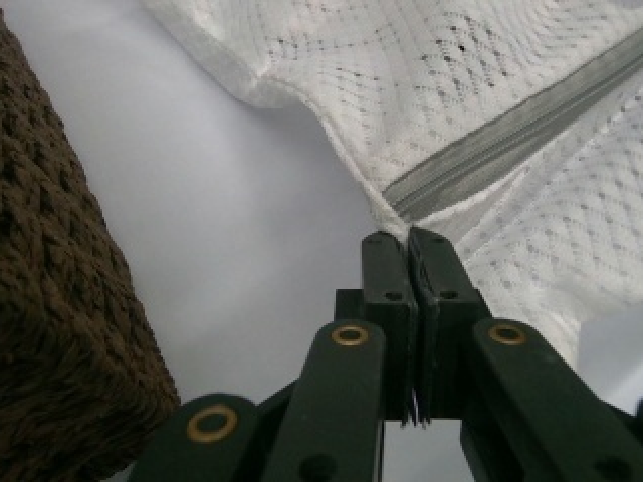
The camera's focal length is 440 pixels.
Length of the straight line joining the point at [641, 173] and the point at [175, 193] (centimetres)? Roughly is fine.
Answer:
17 cm
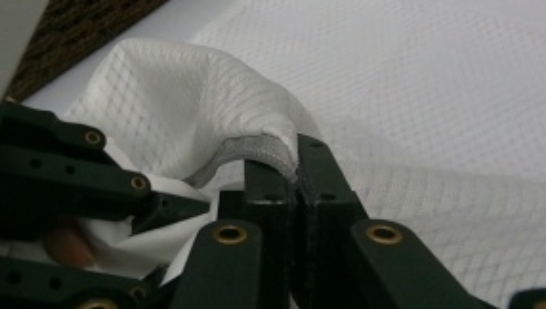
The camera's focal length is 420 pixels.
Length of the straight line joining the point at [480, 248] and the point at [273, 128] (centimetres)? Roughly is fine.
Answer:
12 cm
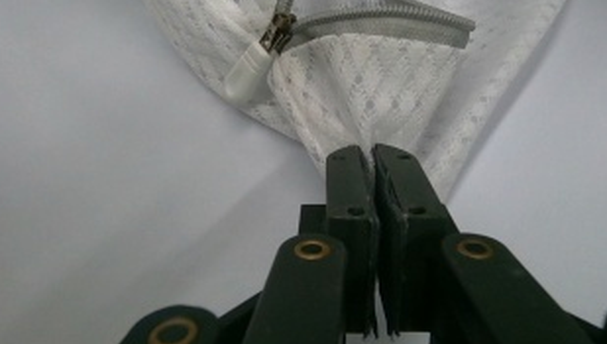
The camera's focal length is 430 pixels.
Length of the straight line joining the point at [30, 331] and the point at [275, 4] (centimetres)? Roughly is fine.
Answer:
10 cm
